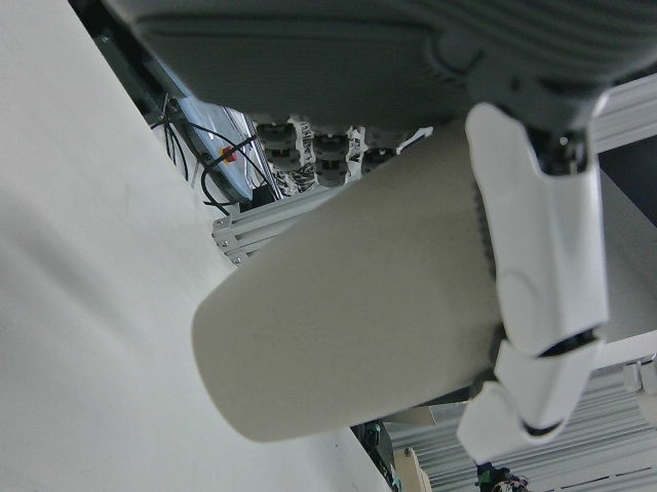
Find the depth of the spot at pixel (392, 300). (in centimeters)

10.9

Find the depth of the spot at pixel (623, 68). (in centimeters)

6.1

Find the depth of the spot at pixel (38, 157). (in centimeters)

33.2

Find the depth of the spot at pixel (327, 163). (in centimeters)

16.8

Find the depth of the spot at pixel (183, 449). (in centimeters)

38.9

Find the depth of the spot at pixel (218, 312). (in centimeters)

13.3

